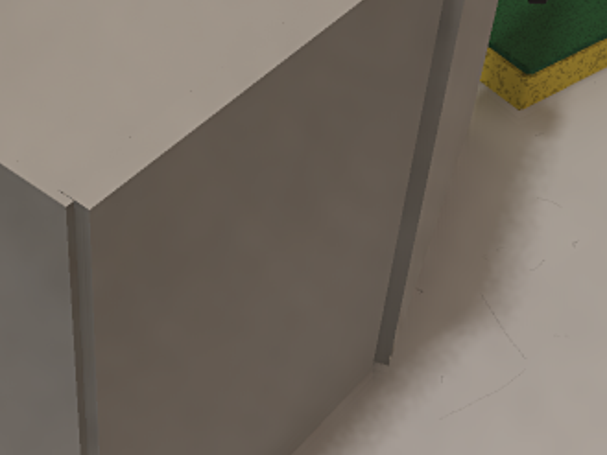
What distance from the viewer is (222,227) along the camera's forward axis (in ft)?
1.523

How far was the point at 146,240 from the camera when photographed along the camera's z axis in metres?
0.421

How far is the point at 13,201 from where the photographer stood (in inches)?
15.79

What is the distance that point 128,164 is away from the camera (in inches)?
15.61

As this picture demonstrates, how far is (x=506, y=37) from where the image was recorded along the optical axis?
864mm

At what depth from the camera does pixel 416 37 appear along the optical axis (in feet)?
1.725

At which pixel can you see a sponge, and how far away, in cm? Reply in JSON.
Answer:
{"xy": [556, 37], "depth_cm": 86.8}

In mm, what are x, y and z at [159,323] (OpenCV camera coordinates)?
(-52, 34, 461)

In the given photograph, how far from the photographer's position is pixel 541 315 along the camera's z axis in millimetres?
747

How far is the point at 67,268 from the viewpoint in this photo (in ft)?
1.322
